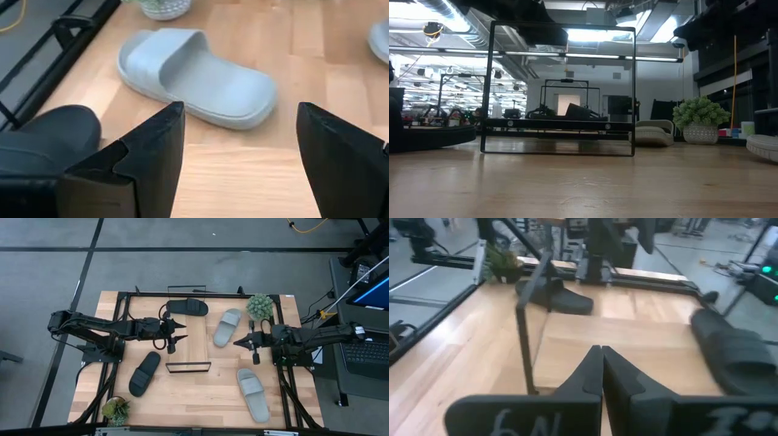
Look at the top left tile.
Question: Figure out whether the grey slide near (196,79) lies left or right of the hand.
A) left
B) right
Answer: A)

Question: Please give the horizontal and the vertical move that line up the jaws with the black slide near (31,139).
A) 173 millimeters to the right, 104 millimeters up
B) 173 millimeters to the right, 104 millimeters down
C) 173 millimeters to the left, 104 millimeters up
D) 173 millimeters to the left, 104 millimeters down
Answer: D)

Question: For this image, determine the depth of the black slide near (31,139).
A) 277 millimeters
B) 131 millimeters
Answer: A)

